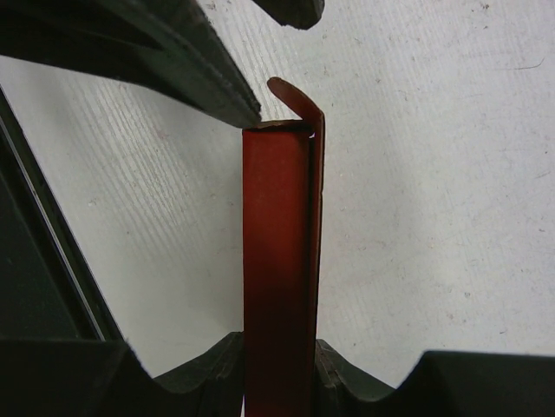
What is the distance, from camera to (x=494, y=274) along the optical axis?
21.2 centimetres

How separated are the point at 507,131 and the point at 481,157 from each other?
2.3 cm

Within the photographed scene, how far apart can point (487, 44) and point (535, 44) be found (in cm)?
3.1

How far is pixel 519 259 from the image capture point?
213 mm

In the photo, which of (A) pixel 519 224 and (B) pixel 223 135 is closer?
(B) pixel 223 135

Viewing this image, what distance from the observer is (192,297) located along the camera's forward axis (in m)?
0.191

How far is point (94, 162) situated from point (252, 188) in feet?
0.388

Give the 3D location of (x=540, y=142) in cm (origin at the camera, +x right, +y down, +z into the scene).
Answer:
(16.4, -4.0, 20.9)

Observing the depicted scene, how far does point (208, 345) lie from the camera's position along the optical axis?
0.194 metres

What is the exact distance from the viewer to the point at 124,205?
0.182 meters

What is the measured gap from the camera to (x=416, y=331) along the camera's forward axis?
20.9 centimetres

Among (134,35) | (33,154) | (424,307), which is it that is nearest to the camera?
(134,35)

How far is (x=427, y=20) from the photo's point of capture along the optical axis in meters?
0.193

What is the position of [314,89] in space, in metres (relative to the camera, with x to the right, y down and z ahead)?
(0.021, -0.066, 0.189)

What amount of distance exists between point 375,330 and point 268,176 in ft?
0.486

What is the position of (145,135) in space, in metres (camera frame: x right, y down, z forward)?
(-0.069, -0.038, 0.181)

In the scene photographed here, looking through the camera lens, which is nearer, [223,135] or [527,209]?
[223,135]

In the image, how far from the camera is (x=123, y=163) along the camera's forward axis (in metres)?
0.180

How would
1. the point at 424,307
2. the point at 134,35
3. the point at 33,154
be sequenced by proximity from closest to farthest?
the point at 134,35 → the point at 33,154 → the point at 424,307

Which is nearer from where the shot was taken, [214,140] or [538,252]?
[214,140]

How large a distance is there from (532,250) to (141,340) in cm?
24.3

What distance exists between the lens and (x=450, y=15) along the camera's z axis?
195 millimetres
